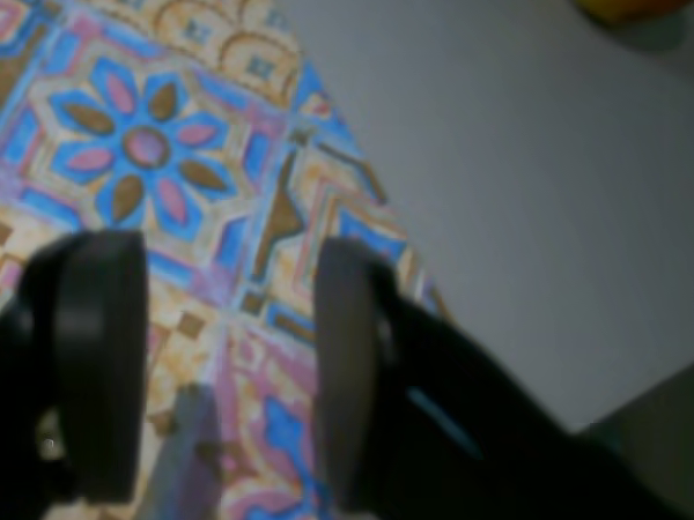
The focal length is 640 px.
So how far away from us is the spot at column 633, row 246 in this picture?
(A) 53.9 inches
(B) 5.9 inches
(C) 12.3 inches
(D) 25.7 inches

(C) 12.3 inches

Which of these is closer to the viewer: the spot at column 655, row 220 or the spot at column 348, row 217?
(A) the spot at column 655, row 220
(B) the spot at column 348, row 217

(B) the spot at column 348, row 217

Let me check the distance from the spot at column 348, row 217 to the spot at column 655, row 220.
(A) 9.1 inches
(B) 12.8 inches
(C) 6.4 inches

(C) 6.4 inches

Depth estimate for the spot at column 625, row 400, please.
(A) 10.5 inches
(B) 5.1 inches

(A) 10.5 inches

How far is the spot at column 53, row 65 from me, looking through this camera?
(A) 4.3 inches
(B) 8.3 inches
(C) 1.2 inches
(D) 2.3 inches

(B) 8.3 inches

Please estimate how far the spot at column 625, row 400 lies from the spot at column 633, row 246.
(A) 1.1 inches
(B) 1.5 inches
(C) 3.0 inches
(D) 2.2 inches

(C) 3.0 inches

